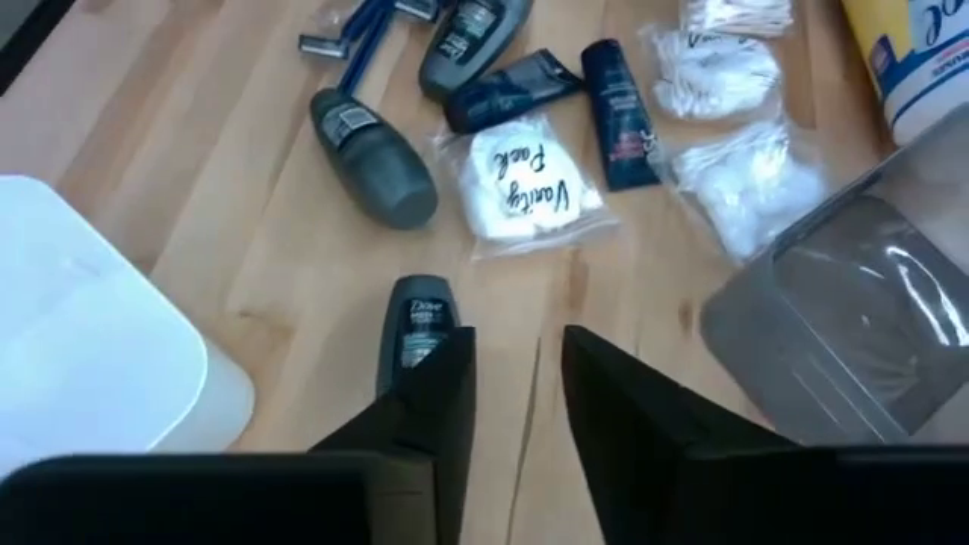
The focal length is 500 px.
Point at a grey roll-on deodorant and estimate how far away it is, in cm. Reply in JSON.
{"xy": [374, 159], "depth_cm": 27.0}
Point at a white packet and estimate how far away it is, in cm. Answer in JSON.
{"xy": [533, 203], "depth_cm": 28.6}
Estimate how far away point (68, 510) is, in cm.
3.5
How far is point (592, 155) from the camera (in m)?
0.33
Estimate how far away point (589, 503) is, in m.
0.25
